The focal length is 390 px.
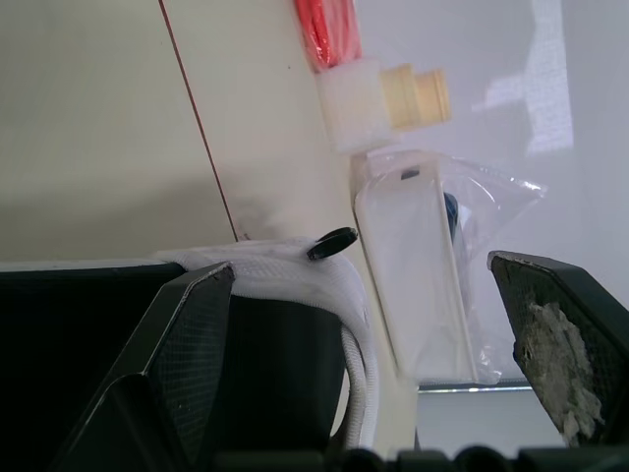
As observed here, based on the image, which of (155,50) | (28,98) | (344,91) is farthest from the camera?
(344,91)

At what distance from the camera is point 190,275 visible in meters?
0.088

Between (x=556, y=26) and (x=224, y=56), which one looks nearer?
(x=224, y=56)

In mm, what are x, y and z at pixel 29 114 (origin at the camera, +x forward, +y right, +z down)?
(93, -71, -30)

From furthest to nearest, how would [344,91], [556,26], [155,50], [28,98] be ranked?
1. [556,26]
2. [344,91]
3. [155,50]
4. [28,98]

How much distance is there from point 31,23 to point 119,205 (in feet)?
0.166

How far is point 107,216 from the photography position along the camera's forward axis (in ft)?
0.365

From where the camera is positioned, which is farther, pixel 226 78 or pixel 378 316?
pixel 378 316

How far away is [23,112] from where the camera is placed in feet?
0.302

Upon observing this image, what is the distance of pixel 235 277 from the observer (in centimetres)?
10.8

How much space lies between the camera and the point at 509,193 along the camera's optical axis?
57.4 cm

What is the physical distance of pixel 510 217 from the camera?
22.81 inches

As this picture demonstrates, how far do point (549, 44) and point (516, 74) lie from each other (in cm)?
5.4

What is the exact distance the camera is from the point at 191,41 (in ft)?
0.547

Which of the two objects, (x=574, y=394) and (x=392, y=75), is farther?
(x=392, y=75)

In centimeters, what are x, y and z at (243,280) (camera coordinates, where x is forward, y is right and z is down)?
(10.9, -2.1, 1.2)

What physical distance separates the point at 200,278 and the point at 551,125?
62.1 cm

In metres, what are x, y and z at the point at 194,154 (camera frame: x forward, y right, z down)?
(0.159, -0.051, -0.034)

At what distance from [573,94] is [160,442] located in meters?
0.661

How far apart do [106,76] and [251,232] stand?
0.322 feet

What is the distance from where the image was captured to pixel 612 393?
6.1 centimetres

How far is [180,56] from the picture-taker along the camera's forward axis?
0.519 feet

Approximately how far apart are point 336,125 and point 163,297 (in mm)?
315
